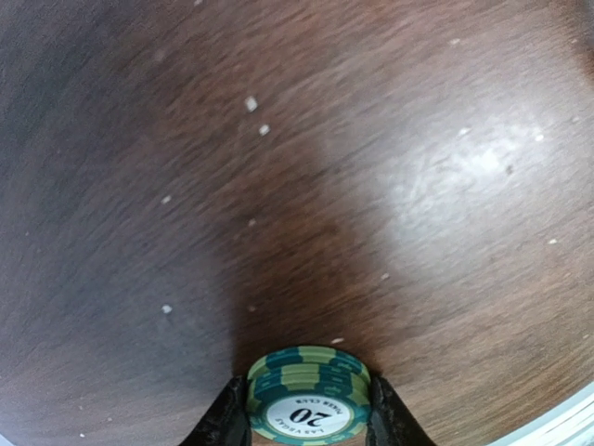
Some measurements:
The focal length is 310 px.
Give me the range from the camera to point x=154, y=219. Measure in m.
~0.068 m.
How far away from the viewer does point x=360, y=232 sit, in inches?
~2.7 in.
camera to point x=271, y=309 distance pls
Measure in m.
~0.079 m.
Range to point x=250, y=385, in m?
~0.083 m.
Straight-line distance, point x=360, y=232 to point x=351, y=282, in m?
~0.013 m.
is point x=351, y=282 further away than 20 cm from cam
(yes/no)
No.
